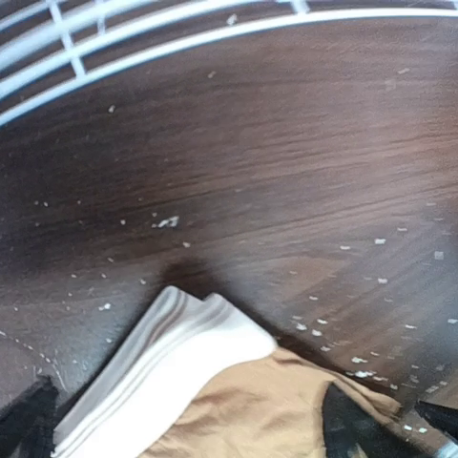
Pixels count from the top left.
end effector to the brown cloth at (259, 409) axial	4.2 cm
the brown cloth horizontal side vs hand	right
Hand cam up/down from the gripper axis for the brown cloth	down
